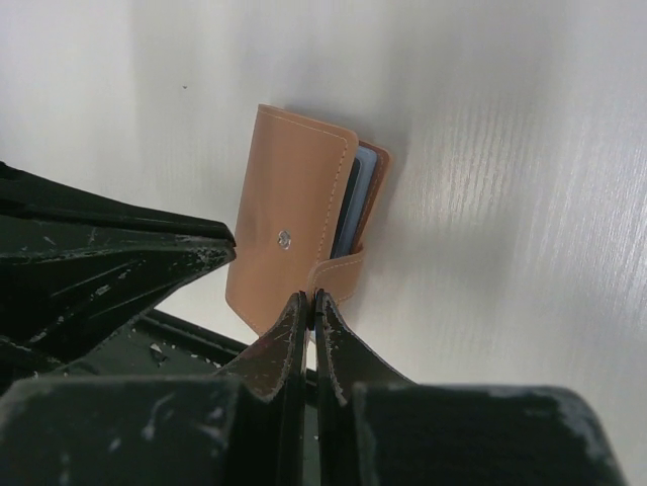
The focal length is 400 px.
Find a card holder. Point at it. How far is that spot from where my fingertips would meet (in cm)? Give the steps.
Where the fingertips would meet: pixel (313, 300), depth ≈ 14.9 cm
Card holder: pixel (301, 156), depth ≈ 16.1 cm
Forward = object depth − fingertip depth = 16.1 − 14.9 = 1.2 cm
Right of the fingertips ≈ -0.5 cm
Down from the fingertips ≈ -5.7 cm
Straight-line distance = √(forward² + right² + down²) = √(1.2² + (-0.5)² + (-5.7)²) = 5.8 cm
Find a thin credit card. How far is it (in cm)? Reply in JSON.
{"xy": [365, 162], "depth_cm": 15.8}
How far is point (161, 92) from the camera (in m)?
0.247
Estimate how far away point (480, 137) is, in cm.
15.6
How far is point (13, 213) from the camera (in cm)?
12.3
